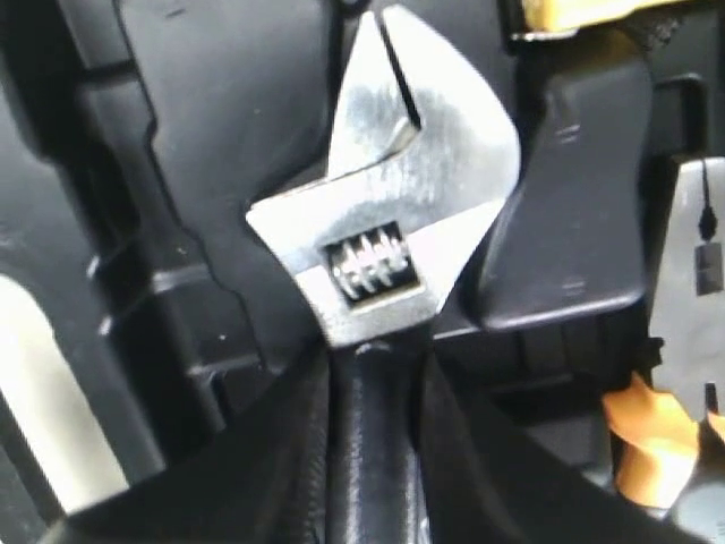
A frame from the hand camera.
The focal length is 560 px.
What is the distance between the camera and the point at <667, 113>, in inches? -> About 4.4 in
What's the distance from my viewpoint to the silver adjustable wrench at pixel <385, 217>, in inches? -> About 4.4 in
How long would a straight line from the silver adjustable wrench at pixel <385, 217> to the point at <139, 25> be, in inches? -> About 2.2 in
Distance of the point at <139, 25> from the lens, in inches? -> About 3.9 in
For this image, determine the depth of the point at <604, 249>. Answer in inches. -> About 4.4 in
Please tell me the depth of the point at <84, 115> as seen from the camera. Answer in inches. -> About 4.3 in
